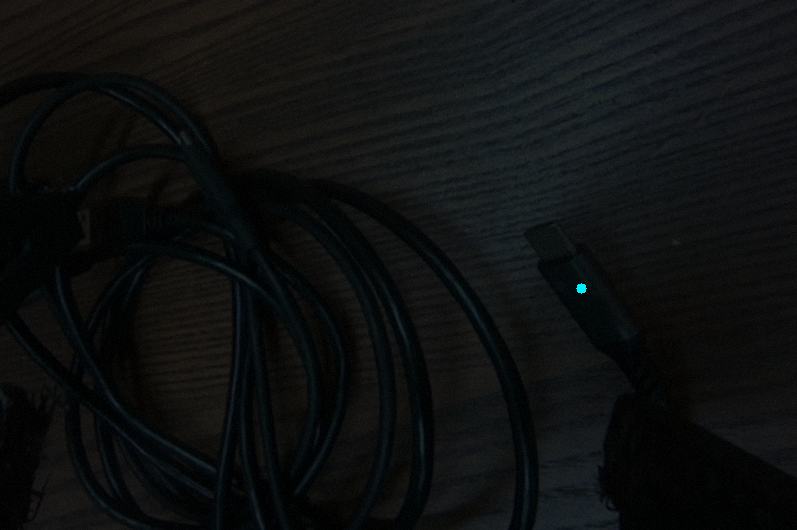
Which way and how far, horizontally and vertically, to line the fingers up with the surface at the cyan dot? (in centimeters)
right: 5.4; up: 0.5

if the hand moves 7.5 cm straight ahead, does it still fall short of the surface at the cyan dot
no

